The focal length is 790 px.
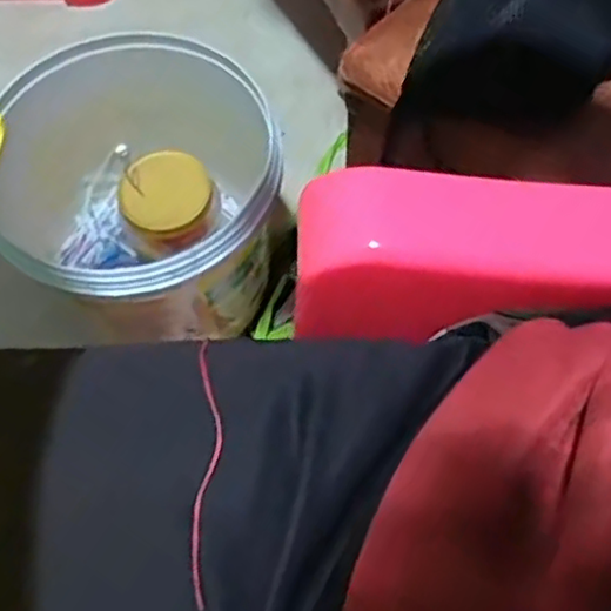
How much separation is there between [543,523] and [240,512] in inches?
5.82

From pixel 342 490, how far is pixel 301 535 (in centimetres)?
2.5

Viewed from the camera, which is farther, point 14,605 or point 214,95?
point 214,95

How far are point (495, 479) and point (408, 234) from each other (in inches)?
4.85

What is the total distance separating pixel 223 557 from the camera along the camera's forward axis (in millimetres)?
372

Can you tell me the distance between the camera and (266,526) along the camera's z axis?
368mm

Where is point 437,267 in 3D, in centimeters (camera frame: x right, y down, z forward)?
(6.2, -1.8, 36.6)

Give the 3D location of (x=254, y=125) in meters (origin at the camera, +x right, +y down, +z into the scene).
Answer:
(-0.050, -0.180, 0.770)

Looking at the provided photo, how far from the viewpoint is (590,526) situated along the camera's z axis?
26.3 cm

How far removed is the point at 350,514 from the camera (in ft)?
1.220

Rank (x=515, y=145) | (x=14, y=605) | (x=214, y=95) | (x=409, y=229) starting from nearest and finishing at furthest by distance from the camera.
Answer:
(x=409, y=229), (x=14, y=605), (x=515, y=145), (x=214, y=95)

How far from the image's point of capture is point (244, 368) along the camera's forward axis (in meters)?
0.406

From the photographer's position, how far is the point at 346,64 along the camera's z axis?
2.053 feet

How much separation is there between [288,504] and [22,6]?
2.932 ft

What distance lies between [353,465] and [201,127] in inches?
19.64

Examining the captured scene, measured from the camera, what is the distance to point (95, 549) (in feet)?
1.371

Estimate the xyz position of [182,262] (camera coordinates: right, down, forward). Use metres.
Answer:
(-0.097, -0.037, 0.645)

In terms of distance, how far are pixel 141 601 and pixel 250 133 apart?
18.91 inches

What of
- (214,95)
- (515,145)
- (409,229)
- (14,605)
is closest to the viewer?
(409,229)

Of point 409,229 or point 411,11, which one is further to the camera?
point 411,11

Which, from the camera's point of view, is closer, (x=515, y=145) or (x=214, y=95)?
(x=515, y=145)

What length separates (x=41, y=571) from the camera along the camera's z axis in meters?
0.411

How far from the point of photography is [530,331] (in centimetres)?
35.4
